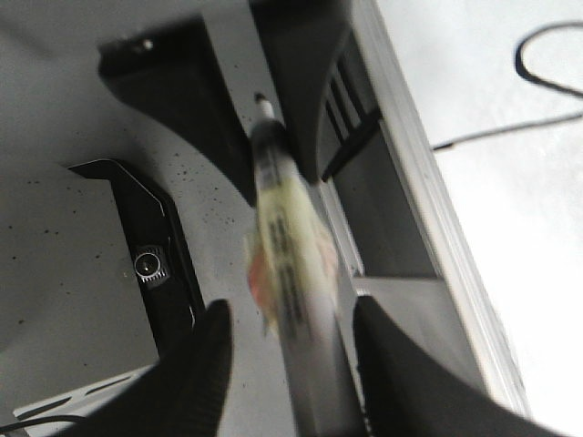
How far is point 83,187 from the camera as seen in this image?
30.89 inches

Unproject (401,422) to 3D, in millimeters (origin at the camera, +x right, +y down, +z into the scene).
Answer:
(21, 42, 88)

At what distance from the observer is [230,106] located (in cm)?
13.5

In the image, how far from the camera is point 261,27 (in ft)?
0.33

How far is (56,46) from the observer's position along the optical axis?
8.2cm

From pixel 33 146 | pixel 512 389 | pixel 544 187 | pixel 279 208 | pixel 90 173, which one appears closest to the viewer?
pixel 279 208

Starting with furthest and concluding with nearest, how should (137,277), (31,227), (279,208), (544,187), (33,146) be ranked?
(33,146), (137,277), (31,227), (544,187), (279,208)

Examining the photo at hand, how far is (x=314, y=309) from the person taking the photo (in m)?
0.10

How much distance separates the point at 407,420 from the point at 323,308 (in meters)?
0.03

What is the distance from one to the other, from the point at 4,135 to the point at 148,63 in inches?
47.63

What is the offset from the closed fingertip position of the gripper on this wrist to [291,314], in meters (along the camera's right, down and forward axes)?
(-0.001, -0.008, -0.015)

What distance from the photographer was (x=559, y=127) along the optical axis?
0.22m

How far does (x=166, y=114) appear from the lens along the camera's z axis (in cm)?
11.6

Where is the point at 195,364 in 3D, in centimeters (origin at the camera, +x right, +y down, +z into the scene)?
(-2.1, 3.2, 9.3)

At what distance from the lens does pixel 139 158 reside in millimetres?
1105

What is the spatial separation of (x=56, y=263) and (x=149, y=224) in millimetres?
310

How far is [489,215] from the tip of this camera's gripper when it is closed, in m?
0.17

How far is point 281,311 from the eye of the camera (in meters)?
0.10

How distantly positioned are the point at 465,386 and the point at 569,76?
20.0cm

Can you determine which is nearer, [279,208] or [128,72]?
[128,72]

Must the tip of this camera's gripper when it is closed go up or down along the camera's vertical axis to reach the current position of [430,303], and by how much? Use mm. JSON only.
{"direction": "down", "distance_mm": 56}

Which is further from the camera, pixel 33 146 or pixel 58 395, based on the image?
pixel 33 146

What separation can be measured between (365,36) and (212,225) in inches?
33.71

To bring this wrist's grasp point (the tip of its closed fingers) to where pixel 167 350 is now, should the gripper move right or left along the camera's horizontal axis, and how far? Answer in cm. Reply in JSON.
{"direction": "left", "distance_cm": 2.5}

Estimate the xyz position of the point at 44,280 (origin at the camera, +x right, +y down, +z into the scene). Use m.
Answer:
(-0.338, 0.097, 0.607)

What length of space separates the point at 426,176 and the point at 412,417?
204 mm

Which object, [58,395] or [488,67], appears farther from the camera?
[58,395]
